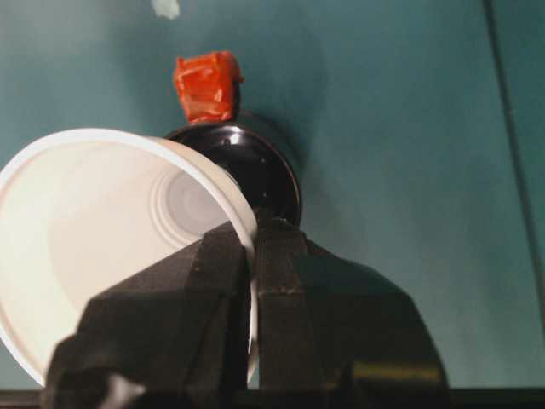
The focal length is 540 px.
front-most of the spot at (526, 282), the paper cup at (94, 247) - The paper cup at (94, 247).
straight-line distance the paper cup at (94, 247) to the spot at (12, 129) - 0.164 meters.
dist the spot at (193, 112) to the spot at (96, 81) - 0.090 meters.
